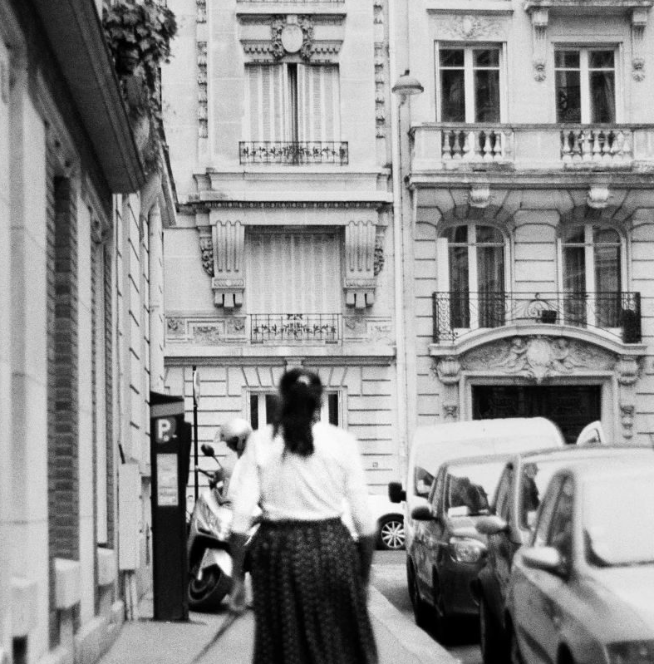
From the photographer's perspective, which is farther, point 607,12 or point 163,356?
point 607,12

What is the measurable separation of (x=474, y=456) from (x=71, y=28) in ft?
30.7

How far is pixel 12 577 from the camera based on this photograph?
1065 centimetres

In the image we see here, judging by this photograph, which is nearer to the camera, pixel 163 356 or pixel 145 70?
pixel 145 70

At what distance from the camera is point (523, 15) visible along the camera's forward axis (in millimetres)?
44825

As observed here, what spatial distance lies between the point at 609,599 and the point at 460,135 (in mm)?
34278

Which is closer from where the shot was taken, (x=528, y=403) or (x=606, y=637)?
(x=606, y=637)

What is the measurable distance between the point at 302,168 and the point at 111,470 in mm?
26276

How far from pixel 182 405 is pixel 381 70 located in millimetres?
24490

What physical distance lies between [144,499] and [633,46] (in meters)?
23.9

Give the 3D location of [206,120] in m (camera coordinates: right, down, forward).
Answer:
(-2.62, -4.58, 44.43)

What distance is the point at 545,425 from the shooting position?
2898cm

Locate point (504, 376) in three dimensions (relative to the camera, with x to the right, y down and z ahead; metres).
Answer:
(3.72, 0.95, 43.62)

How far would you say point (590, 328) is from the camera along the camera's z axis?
43631 millimetres

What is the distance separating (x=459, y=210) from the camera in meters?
44.2

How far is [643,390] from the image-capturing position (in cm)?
4390

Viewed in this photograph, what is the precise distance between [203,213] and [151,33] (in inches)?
1037

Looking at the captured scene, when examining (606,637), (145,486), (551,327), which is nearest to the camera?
(606,637)

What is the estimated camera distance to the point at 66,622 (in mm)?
13375

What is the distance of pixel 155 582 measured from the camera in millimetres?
19808

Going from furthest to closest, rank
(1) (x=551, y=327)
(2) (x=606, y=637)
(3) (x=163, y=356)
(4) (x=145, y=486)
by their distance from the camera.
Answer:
(1) (x=551, y=327) → (3) (x=163, y=356) → (4) (x=145, y=486) → (2) (x=606, y=637)

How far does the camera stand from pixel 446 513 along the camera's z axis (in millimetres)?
20378

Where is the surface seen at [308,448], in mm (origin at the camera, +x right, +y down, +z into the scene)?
(-82, 516, 9110)
